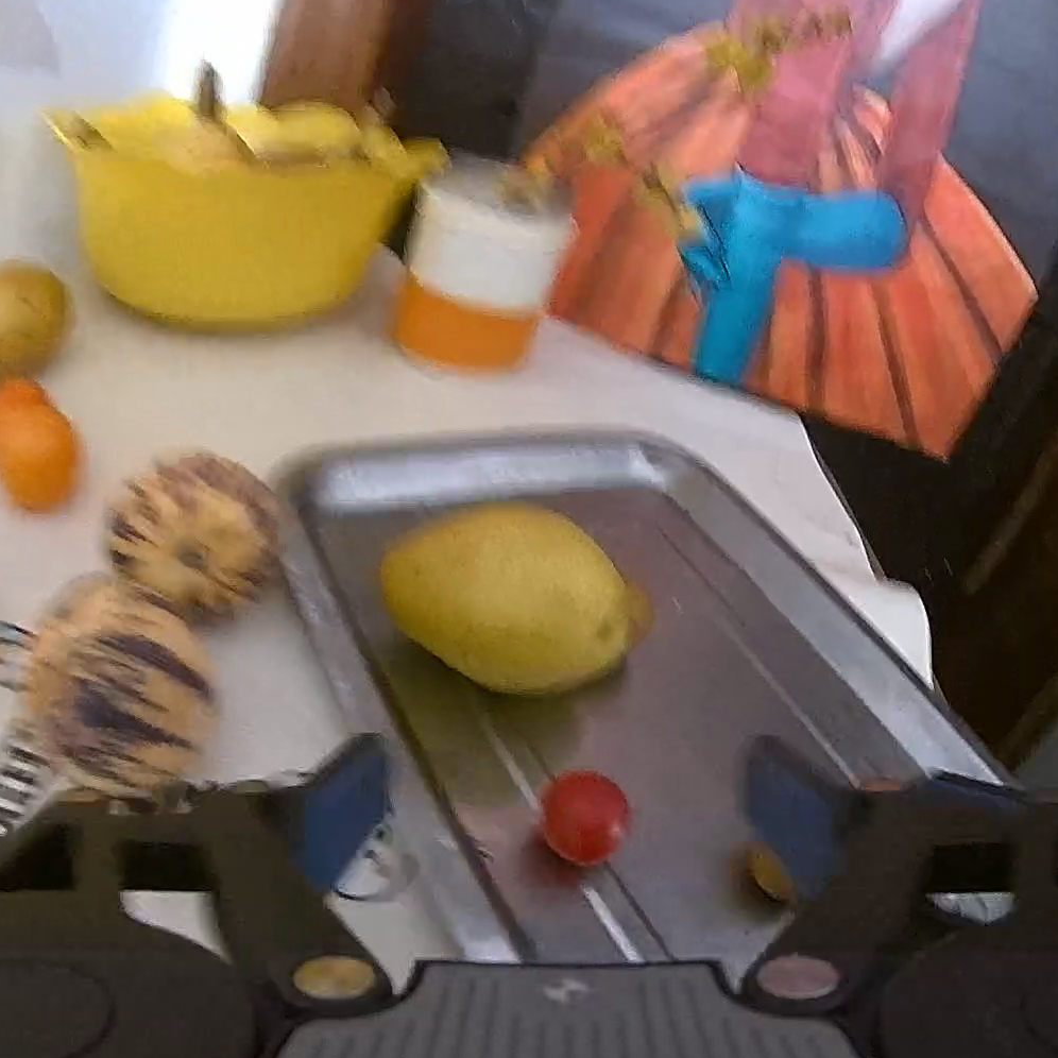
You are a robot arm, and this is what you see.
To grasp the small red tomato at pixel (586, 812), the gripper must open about 2.2 cm.
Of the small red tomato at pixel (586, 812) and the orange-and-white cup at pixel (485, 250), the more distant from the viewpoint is the orange-and-white cup.
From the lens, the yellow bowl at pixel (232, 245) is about 31.3 cm away.
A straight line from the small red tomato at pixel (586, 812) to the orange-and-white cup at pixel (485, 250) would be 27.6 cm long.
